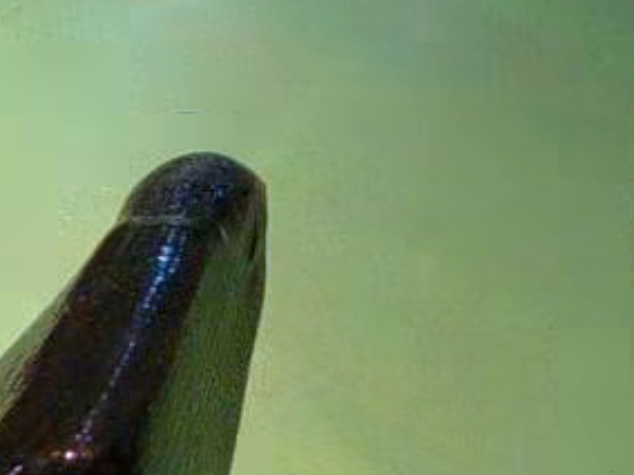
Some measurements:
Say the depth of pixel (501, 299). 278 millimeters
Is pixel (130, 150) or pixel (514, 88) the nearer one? pixel (130, 150)
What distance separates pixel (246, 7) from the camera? 350 millimeters
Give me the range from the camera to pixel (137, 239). 81 millimeters
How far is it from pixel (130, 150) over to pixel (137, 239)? 211 millimeters
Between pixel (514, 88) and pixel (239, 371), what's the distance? 283 millimeters
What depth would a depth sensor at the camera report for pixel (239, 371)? 98 millimeters
